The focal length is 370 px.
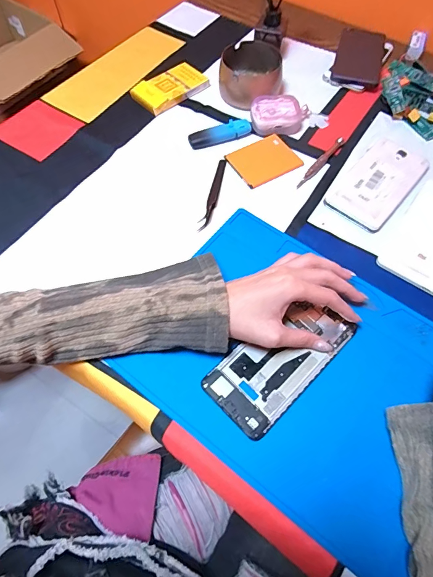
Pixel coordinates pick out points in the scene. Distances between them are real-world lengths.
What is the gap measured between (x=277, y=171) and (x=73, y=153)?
26.4cm

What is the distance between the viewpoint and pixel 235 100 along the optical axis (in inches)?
20.73

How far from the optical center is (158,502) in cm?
45.0

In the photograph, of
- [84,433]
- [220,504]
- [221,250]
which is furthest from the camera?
[84,433]

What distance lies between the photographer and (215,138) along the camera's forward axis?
488 mm

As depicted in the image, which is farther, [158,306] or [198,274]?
[198,274]

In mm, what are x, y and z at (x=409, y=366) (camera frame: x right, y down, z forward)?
(182, 74, 350)

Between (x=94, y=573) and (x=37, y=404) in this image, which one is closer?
(x=94, y=573)

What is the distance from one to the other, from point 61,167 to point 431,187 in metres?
0.46

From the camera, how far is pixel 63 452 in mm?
1043

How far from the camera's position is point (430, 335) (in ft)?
1.19

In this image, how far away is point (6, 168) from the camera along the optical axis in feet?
1.54

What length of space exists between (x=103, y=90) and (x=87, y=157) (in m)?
0.14

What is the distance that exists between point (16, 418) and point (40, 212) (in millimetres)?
868

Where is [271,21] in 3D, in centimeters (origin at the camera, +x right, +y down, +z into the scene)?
(8.0, -39.2, 54.6)

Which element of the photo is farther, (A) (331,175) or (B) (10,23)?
(B) (10,23)

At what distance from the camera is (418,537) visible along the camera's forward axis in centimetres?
26.4

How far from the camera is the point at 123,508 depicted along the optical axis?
1.400 ft

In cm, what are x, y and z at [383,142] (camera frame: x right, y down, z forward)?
(21.8, -19.1, 48.4)

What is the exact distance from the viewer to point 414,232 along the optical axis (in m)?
0.41

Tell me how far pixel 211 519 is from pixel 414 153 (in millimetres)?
527

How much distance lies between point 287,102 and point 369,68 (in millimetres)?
188

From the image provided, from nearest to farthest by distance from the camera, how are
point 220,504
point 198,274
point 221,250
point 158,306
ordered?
point 158,306, point 198,274, point 221,250, point 220,504
